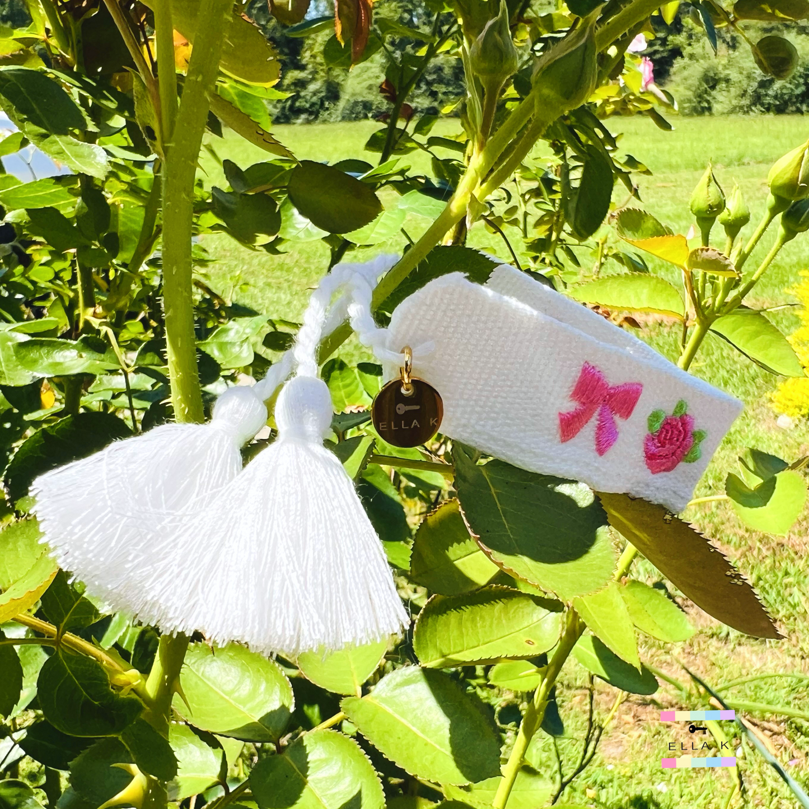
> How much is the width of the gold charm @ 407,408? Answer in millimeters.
15 mm.
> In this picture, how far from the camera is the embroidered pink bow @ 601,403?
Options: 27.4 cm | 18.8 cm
27.4 cm
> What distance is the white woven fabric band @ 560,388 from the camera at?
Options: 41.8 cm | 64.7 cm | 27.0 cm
27.0 cm
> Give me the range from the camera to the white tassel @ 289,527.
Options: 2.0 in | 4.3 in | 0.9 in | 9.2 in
9.2 in
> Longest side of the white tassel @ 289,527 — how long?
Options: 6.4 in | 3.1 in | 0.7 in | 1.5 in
3.1 in
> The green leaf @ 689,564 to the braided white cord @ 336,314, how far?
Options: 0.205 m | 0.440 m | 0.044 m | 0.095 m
0.095 m
